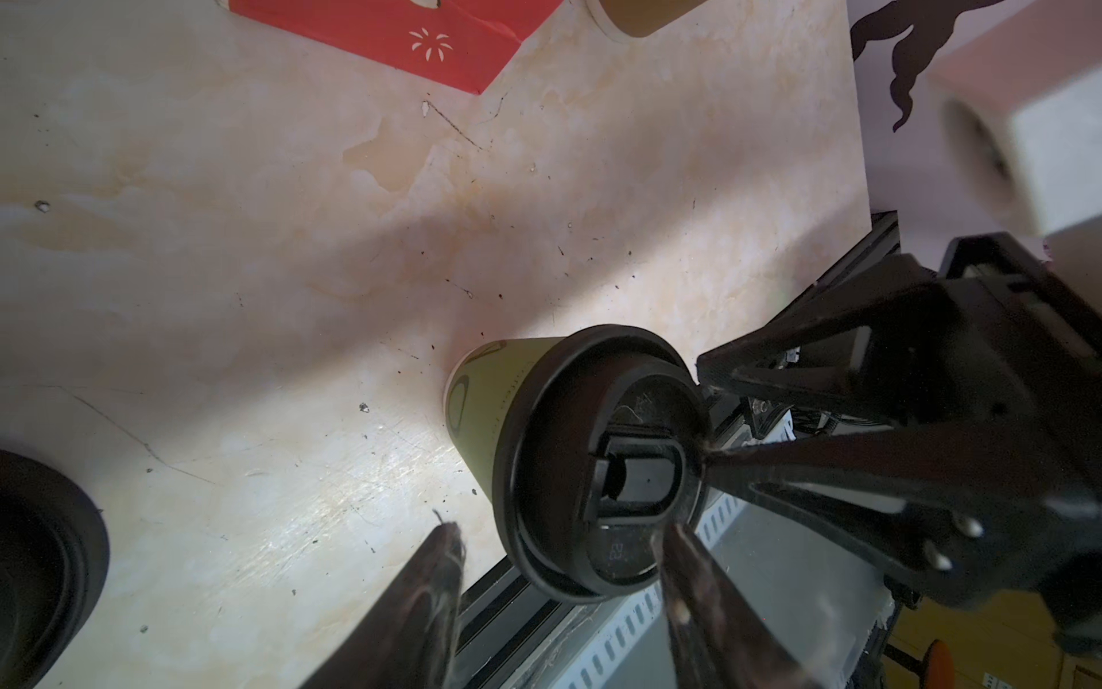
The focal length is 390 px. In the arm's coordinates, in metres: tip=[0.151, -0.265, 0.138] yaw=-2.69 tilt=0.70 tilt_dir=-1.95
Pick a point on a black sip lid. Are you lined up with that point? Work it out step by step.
Black sip lid: at (596, 471)
Where the gripper would land if it went straight down: (514, 515)
Offset right in the picture ~ 0.016 m
Offset up in the picture ~ 0.015 m
Picture right, in the arm's axes = (cos(yaw), sin(yaw)) = (cos(-2.69), sin(-2.69)) = (-0.900, -0.436)
Picture up, in the arm's axes = (-sin(yaw), cos(yaw)) = (0.436, -0.900)
Move = offset right * picture right + offset up * picture up = 0.016 * (-0.900, -0.436) + 0.015 * (0.436, -0.900) = (-0.008, -0.020) m
Target = tip + move = (0.151, -0.265) + (-0.008, -0.020) = (0.143, -0.285) m
Distance to move = sqrt((-0.008)**2 + (-0.020)**2) = 0.022 m
Lined up (within 0.02 m)? 0.022 >= 0.02, so no
